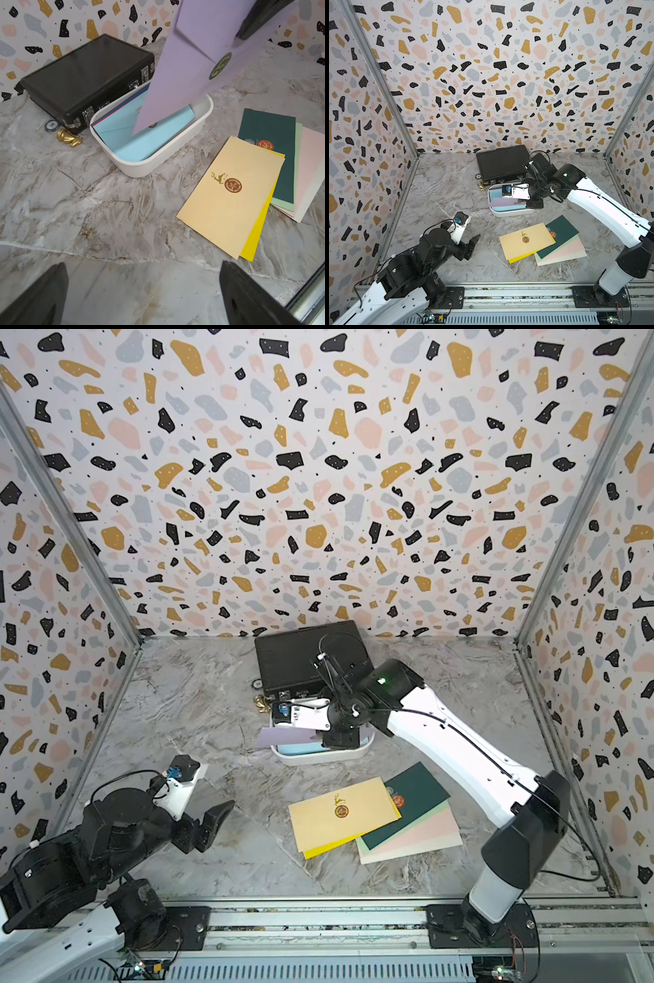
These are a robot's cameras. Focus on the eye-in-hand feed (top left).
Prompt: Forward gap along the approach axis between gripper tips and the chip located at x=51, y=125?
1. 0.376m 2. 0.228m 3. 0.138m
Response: 1

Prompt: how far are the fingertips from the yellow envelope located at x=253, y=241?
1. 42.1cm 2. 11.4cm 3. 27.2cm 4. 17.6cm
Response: 3

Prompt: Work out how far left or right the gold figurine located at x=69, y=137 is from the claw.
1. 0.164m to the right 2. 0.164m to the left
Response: 2

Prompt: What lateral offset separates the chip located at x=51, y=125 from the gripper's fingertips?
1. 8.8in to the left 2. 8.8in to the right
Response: 1

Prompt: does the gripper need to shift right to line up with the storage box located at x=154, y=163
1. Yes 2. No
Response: 1

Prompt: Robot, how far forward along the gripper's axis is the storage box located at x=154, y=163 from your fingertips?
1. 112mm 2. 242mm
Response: 2

